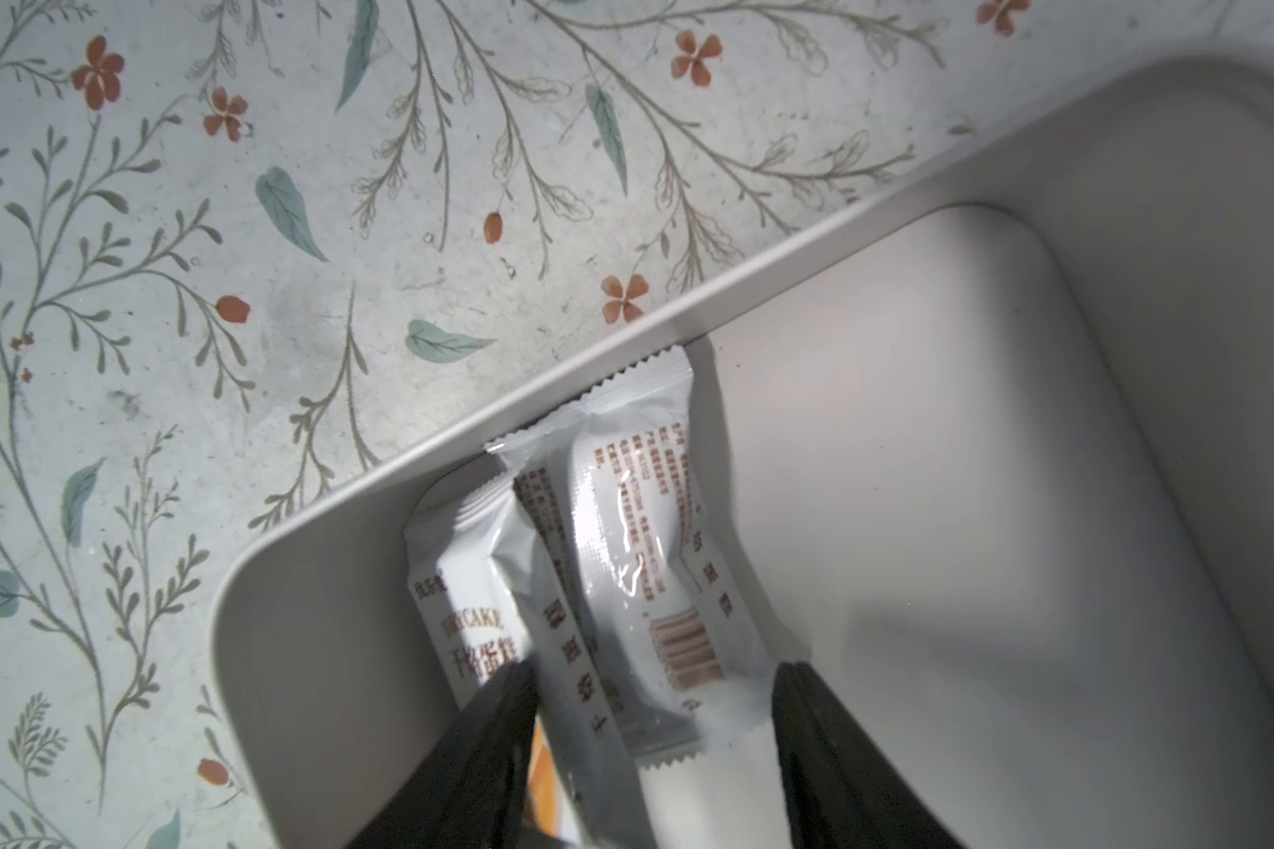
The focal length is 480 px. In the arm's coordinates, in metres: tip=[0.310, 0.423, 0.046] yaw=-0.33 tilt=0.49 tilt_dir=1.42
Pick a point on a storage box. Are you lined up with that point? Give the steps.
Storage box: pixel (955, 516)
Spot straight below the gripper: (664, 673)
Error right in the image: about 0.072 m
Error up in the image: about 0.029 m
Image right, in the arm's axes = (cos(yaw), sin(yaw)) = (cos(-0.33), sin(-0.33)) = (0.946, -0.324)
Image up, in the arm's axes = (-sin(yaw), cos(yaw)) = (0.324, 0.946)
Move = error right * image right + error up * image up = 0.072 * (0.946, -0.324) + 0.029 * (0.324, 0.946) = (0.078, 0.004) m
Goal = tip + move = (0.310, 0.423) + (0.078, 0.004) = (0.388, 0.427) m
Length of the move = sqrt(0.078^2 + 0.004^2) = 0.078 m
Lined up (within 0.02 m)? 0.078 >= 0.02, so no
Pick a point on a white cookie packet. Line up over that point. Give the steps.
White cookie packet: pixel (640, 557)
Spot straight below the gripper: (664, 673)
Error right in the image: about -0.005 m
Error up in the image: about 0.023 m
Image right, in the arm's axes = (cos(yaw), sin(yaw)) = (cos(-0.33), sin(-0.33)) = (0.946, -0.324)
Image up, in the arm's axes = (-sin(yaw), cos(yaw)) = (0.324, 0.946)
Move = error right * image right + error up * image up = -0.005 * (0.946, -0.324) + 0.023 * (0.324, 0.946) = (0.003, 0.023) m
Goal = tip + move = (0.310, 0.423) + (0.003, 0.023) = (0.313, 0.446) m
Length of the move = sqrt(0.003^2 + 0.023^2) = 0.023 m
Lined up already (within 0.02 m)? 0.023 >= 0.02, so no
